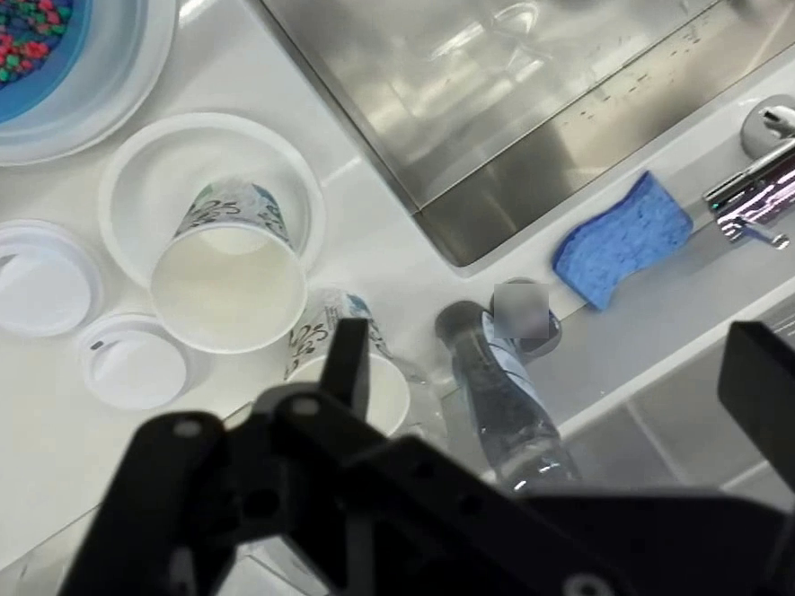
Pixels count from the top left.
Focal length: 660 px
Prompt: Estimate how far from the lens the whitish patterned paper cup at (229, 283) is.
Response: 43.8 centimetres

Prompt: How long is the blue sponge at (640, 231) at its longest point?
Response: 10.8 centimetres

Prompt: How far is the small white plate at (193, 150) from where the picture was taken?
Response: 45.1 centimetres

